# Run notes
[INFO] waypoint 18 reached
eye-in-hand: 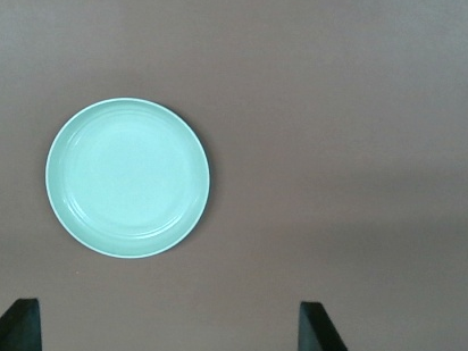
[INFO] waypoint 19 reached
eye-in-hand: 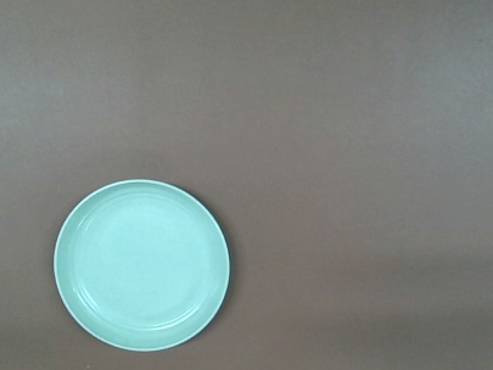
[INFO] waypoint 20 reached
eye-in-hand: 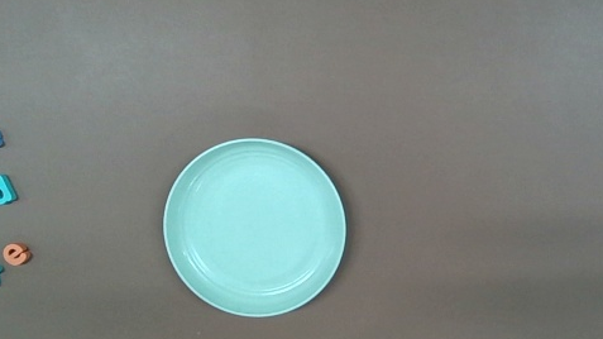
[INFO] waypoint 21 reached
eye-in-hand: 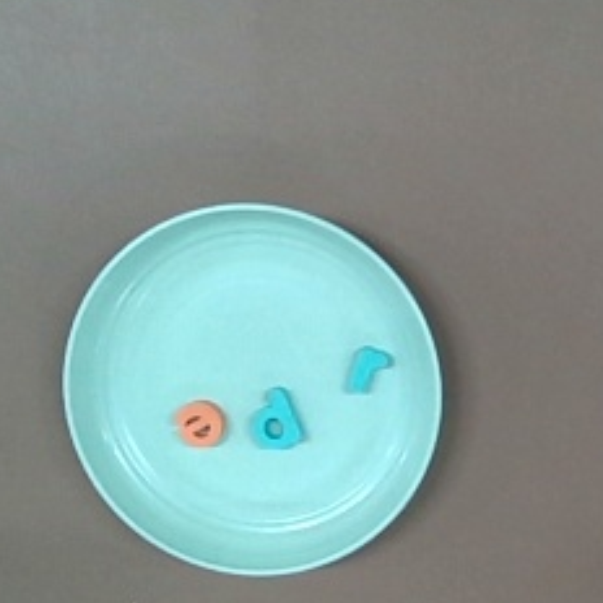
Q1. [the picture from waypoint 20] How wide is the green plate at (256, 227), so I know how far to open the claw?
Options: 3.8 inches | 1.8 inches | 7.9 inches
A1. 7.9 inches

